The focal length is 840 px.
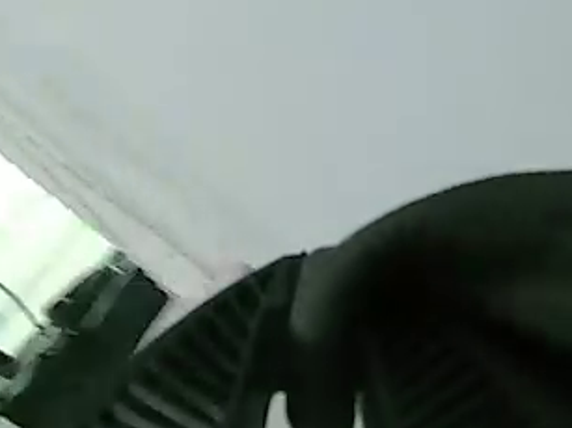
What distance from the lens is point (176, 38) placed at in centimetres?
59.4

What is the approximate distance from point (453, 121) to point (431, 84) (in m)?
0.03

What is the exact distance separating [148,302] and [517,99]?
1.215 feet

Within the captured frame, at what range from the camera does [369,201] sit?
61.0 cm

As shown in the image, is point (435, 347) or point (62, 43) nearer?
point (435, 347)

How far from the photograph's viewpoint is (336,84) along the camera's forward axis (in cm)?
57.7

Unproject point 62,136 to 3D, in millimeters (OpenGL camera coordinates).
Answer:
(-167, 59, -647)

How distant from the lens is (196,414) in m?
0.10

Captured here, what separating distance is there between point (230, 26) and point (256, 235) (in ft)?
0.52

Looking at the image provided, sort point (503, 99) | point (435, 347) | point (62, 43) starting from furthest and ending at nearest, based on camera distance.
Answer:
point (62, 43) → point (503, 99) → point (435, 347)

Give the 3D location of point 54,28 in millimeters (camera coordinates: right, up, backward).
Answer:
(-167, 135, -618)

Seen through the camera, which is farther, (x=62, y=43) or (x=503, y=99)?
(x=62, y=43)

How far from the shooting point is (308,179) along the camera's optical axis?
24.14 inches

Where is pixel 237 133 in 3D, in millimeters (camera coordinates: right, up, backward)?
(-35, 59, -612)

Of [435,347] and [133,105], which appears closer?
[435,347]

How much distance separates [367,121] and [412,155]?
4.0 centimetres

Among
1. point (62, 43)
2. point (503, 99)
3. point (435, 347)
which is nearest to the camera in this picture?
point (435, 347)

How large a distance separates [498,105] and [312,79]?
130 millimetres

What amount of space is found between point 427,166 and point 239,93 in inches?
5.65

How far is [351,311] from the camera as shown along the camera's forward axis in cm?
12.2

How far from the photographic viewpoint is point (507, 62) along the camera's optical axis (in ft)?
1.78

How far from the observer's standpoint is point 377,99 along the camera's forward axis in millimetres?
574

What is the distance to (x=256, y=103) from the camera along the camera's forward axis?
0.60 meters
